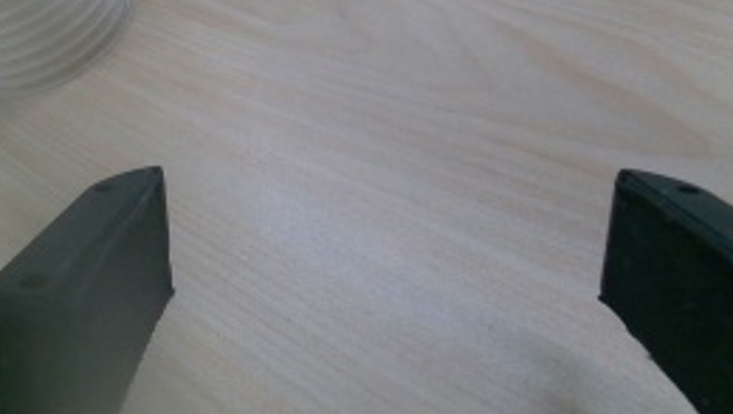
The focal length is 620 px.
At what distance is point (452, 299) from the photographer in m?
0.143

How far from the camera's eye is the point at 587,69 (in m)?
0.171

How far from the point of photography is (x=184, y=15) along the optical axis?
0.675 feet

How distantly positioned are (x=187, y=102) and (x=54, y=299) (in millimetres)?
130

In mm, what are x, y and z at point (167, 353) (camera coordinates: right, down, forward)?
(-47, 35, 146)

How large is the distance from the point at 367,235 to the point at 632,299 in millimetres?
71

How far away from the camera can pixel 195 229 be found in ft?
0.531

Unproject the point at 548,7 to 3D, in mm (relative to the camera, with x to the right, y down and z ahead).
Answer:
(55, -61, 184)

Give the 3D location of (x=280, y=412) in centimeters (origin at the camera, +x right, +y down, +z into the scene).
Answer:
(-1.9, 4.5, 13.6)

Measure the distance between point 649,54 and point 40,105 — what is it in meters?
0.187

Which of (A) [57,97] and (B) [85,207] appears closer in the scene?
(B) [85,207]

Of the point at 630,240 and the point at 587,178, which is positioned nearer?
the point at 630,240

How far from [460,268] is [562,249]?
0.078 feet

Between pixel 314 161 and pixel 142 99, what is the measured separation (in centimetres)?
6.4

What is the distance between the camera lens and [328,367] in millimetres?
139

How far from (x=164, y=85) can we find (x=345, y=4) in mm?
64

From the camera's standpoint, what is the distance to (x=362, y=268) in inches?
5.90

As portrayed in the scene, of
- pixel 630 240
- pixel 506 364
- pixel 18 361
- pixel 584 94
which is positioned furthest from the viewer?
pixel 584 94

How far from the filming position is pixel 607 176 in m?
0.154

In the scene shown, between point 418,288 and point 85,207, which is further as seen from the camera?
point 418,288

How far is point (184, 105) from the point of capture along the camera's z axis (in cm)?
18.4

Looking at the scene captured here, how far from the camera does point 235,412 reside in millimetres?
137

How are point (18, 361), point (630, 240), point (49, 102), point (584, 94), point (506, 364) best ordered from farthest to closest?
point (49, 102) → point (584, 94) → point (506, 364) → point (630, 240) → point (18, 361)
